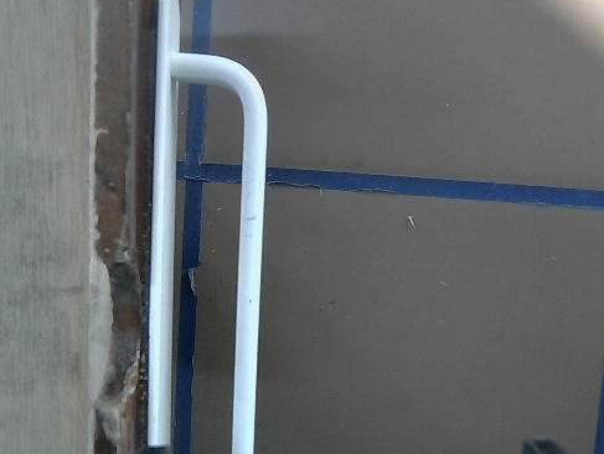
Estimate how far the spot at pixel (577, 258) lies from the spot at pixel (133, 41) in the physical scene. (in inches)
It's about 10.0 inches.

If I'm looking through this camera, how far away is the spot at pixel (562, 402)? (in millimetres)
The spot at pixel (562, 402) sits about 312 millimetres away.

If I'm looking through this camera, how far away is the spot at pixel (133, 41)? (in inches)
Maybe 5.8 inches.

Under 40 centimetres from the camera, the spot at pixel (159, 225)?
yes

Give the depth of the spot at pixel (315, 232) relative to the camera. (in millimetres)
Roughly 315 millimetres.

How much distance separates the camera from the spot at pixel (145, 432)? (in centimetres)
It's 17.2 centimetres away.

